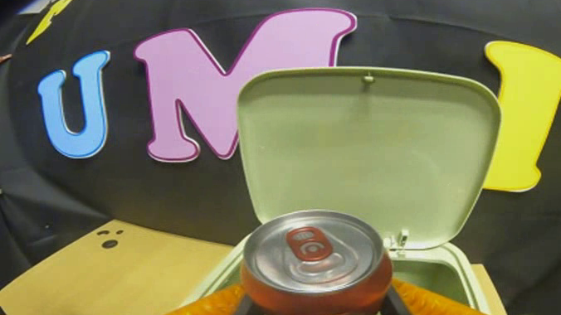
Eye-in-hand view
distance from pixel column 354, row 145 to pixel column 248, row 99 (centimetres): 9.0
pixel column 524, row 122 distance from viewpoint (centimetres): 25.6
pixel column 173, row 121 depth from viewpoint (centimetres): 42.3
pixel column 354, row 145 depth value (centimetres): 19.3
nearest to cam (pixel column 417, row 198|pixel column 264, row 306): pixel column 264, row 306
